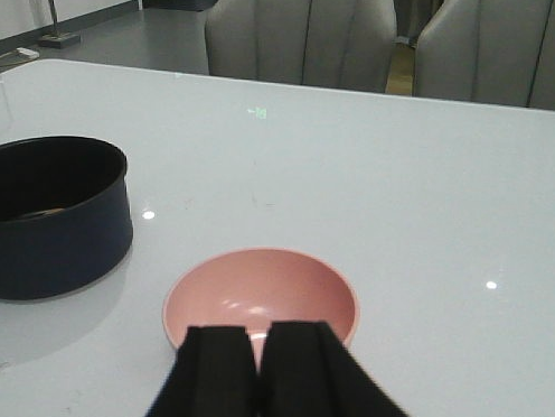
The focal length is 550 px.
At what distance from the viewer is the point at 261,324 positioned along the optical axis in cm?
42.7

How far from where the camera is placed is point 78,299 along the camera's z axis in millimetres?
468

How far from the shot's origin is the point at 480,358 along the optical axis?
16.36 inches

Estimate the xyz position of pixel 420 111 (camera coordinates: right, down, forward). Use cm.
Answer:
(21.4, -14.6, 84.8)

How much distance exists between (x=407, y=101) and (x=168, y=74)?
0.443 m

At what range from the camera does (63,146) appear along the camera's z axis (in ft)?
1.842

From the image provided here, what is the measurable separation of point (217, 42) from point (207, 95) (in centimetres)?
53.3

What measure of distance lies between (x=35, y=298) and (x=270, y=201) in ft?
0.870

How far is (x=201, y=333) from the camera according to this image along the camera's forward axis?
4.13 inches

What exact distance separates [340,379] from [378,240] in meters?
0.467

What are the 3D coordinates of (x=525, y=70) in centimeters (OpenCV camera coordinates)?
(53.4, -29.8, 123.9)

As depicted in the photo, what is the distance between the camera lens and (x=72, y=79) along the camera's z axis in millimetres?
1014

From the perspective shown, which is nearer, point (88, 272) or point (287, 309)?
point (287, 309)

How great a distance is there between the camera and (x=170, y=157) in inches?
28.21

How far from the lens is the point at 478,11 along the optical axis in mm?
1215

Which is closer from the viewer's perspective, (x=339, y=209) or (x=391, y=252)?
(x=391, y=252)

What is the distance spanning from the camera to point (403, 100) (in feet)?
2.916

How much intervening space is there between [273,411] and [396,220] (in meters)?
0.511

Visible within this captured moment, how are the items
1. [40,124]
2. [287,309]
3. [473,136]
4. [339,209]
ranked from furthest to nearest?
[40,124]
[473,136]
[339,209]
[287,309]

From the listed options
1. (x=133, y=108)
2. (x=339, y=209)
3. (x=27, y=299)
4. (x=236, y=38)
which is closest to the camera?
(x=27, y=299)

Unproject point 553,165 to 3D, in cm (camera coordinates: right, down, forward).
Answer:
(33.0, -5.1, 68.8)

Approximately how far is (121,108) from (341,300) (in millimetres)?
610

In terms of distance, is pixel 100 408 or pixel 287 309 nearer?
pixel 100 408
